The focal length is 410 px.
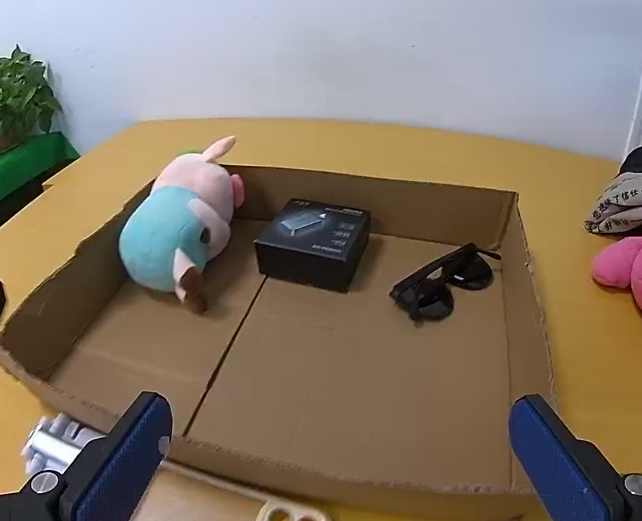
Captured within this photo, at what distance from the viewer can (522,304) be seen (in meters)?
0.331

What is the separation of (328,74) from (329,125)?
4.89 inches

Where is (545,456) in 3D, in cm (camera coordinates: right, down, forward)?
(5.5, 4.8, 8.1)

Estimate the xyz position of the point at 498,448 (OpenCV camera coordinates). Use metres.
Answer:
(0.137, 0.146, 0.270)

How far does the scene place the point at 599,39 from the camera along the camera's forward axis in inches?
25.63

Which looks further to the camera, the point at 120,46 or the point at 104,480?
the point at 120,46

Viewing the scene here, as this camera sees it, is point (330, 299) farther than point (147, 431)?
Yes

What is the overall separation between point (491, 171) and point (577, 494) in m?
0.723

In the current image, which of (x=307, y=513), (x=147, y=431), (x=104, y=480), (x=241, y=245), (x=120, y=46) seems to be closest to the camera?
(x=104, y=480)

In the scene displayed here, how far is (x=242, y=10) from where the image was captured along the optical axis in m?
0.824

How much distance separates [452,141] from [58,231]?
78.8 centimetres

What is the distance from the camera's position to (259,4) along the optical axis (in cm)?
80.7

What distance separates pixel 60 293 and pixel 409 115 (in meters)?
0.808

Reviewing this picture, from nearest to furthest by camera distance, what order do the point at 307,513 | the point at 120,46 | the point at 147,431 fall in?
the point at 147,431
the point at 307,513
the point at 120,46

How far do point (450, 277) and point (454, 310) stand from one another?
1.62 inches

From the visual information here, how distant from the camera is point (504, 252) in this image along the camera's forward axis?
44.3 cm

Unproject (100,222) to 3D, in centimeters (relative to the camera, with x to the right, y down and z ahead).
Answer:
(-35.6, -6.5, 58.9)

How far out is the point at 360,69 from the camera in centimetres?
85.9

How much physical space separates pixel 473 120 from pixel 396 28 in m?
0.275

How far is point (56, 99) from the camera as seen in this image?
41.80 inches

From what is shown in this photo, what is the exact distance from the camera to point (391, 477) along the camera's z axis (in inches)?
10.29

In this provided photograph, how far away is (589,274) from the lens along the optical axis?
17.60 inches
